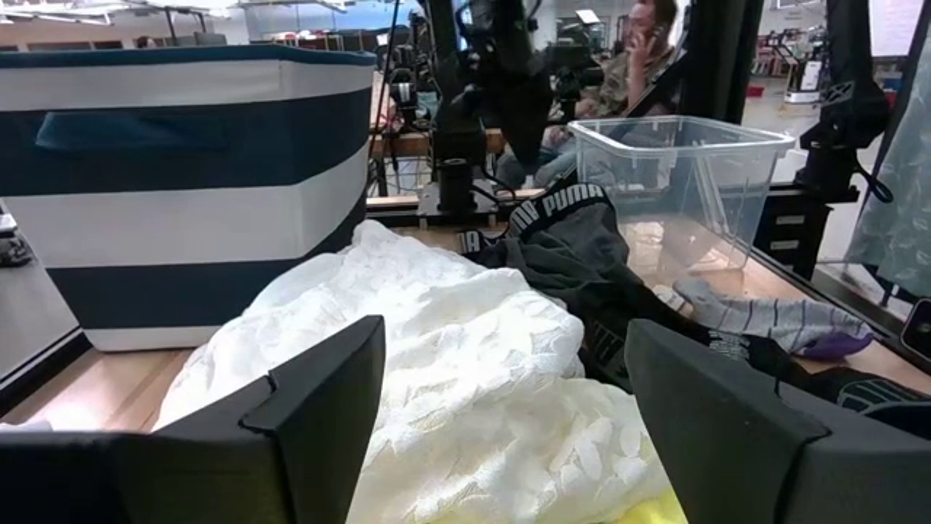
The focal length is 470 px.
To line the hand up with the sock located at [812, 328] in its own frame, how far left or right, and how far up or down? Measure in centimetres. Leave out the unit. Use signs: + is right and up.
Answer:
(28.7, -13.3)
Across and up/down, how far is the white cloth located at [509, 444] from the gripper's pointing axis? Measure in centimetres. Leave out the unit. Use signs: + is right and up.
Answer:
(0.9, -10.0)
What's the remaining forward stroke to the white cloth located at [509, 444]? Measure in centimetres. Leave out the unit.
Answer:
8.3
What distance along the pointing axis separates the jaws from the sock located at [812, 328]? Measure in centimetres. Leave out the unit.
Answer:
26.6
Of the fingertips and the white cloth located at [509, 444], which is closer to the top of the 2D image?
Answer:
the fingertips
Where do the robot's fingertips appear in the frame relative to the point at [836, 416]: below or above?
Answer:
above
